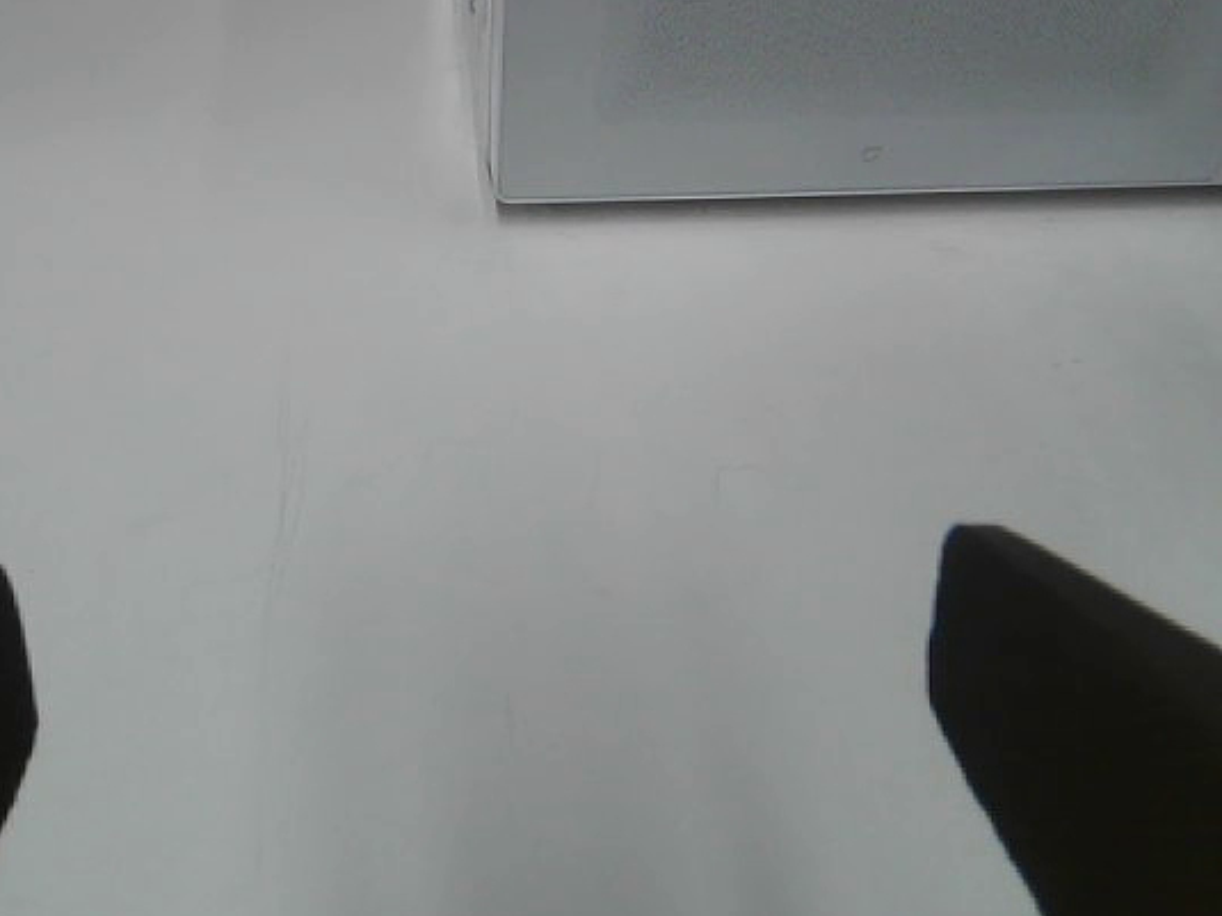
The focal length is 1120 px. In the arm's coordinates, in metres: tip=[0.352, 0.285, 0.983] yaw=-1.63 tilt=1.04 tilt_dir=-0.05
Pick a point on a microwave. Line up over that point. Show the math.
Microwave: pixel (857, 37)
Going straight down, the gripper lands: below the picture
Gap right in the picture ≈ 0.159 m
Gap up in the picture ≈ 0.354 m
Picture right, in the arm's axes = (cos(yaw), sin(yaw)) = (cos(-1.63), sin(-1.63)) = (-0.059, -0.998)
Picture up, in the arm's axes = (-sin(yaw), cos(yaw)) = (0.998, -0.059)
Move = gap right × picture right + gap up × picture up = 0.159 × (-0.059, -0.998) + 0.354 × (0.998, -0.059) = (0.344, -0.180) m
Target = tip + move = (0.352, 0.285) + (0.344, -0.180) = (0.696, 0.105) m
Distance to move = √(0.344² + (-0.180)²) = 0.388 m
Already lined up (within 0.02 m)? 0.388 ≥ 0.02, so no
